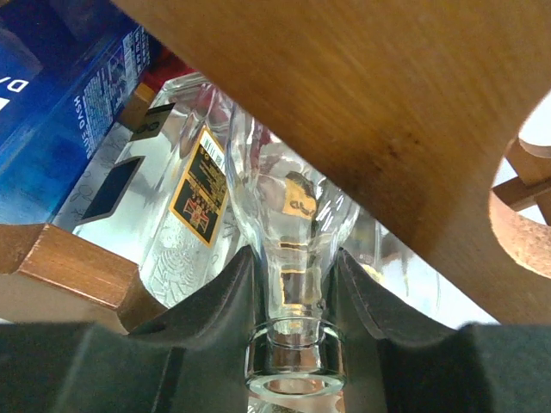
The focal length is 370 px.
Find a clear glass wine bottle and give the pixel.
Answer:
(292,202)

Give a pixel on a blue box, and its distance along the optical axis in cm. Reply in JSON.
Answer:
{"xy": [23, 112], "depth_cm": 16.4}

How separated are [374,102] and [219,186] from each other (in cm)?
21.3

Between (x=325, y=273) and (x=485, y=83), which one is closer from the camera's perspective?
(x=485, y=83)

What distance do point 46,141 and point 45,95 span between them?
0.85 inches

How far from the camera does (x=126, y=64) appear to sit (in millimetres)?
243

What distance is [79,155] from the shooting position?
0.678ft

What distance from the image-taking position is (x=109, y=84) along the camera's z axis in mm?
225

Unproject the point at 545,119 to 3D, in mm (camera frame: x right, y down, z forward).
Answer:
(345, -112, 443)

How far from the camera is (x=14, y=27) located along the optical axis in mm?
191

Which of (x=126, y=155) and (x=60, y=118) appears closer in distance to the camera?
(x=60, y=118)

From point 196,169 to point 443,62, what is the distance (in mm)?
203

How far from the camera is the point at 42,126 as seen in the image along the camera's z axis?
167 millimetres

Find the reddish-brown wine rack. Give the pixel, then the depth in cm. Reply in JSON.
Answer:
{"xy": [385, 112], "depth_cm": 4.6}

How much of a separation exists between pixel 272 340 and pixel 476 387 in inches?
3.34

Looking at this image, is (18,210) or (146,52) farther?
(146,52)

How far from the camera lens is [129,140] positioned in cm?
25.7

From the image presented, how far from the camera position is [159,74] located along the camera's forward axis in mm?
292

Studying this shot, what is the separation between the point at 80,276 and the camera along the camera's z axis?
95mm

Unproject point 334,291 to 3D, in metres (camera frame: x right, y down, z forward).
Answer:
(0.020, 0.028, 0.121)
